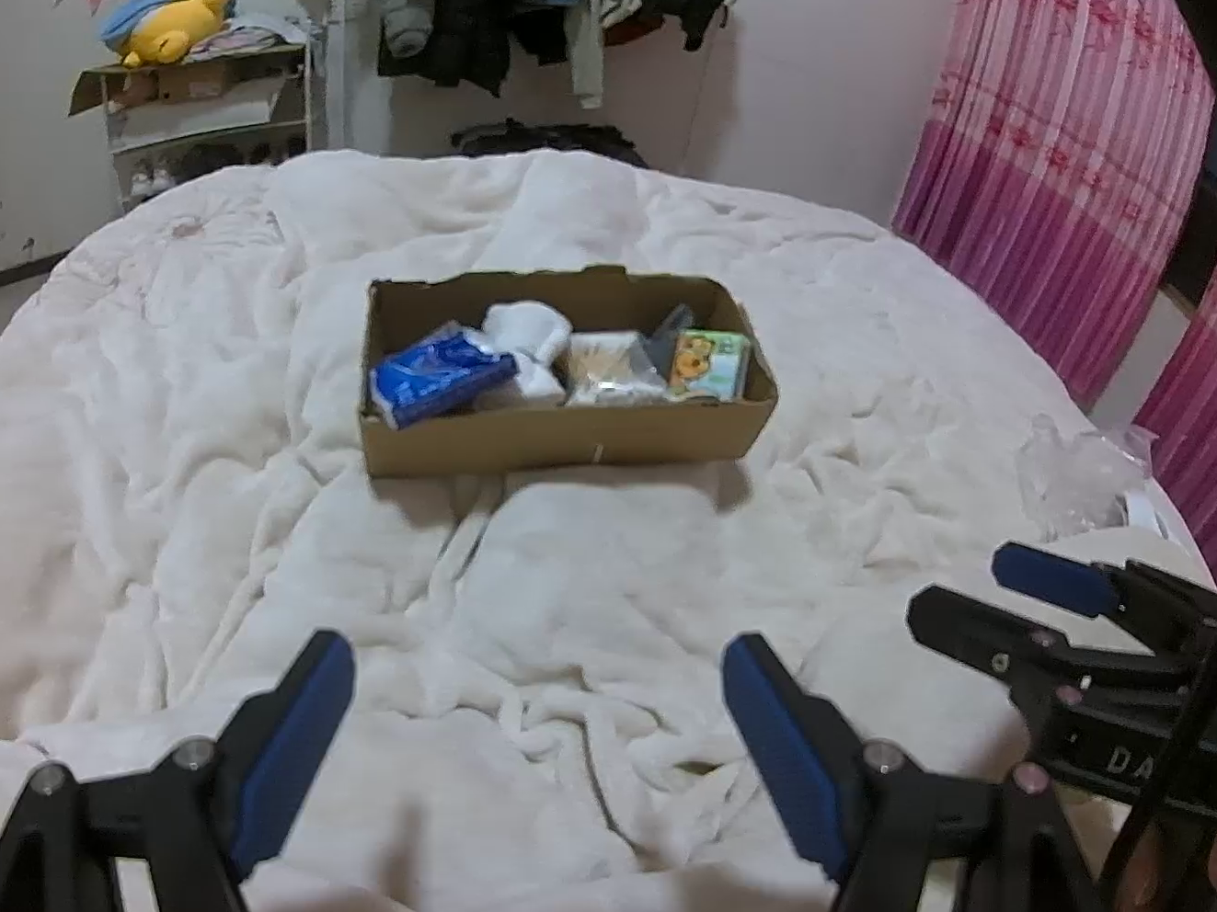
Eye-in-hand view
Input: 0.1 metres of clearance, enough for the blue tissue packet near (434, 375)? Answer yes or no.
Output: yes
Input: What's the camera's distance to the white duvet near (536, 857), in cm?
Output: 19.3
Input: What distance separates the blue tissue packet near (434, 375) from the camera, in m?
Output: 0.291
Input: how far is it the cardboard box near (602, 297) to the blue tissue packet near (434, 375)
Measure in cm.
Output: 16.9
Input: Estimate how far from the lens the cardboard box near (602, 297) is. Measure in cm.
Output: 39.5
